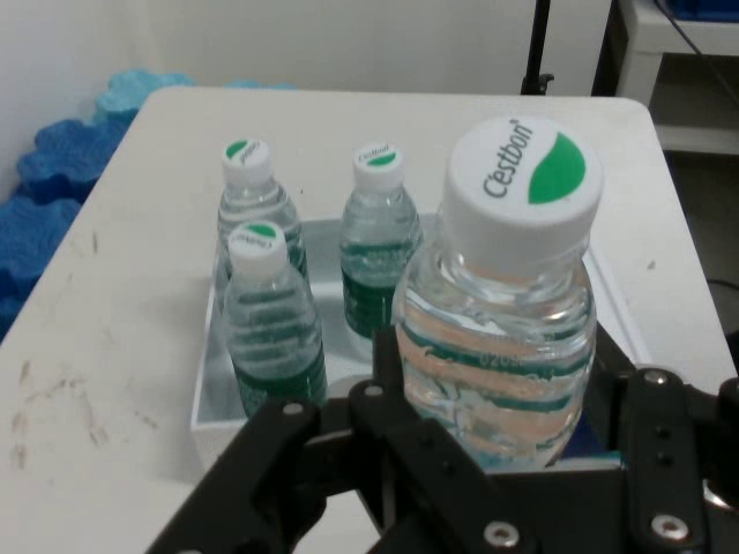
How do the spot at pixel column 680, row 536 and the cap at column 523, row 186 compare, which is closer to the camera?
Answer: The spot at pixel column 680, row 536
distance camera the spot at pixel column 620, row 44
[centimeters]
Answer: 127.7 centimeters
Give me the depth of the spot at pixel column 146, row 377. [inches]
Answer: 21.9 inches
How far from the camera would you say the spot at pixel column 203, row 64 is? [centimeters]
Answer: 122.4 centimeters
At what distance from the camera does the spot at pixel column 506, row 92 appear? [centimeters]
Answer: 126.9 centimeters
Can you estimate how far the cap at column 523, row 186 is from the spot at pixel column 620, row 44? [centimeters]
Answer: 127.3 centimeters
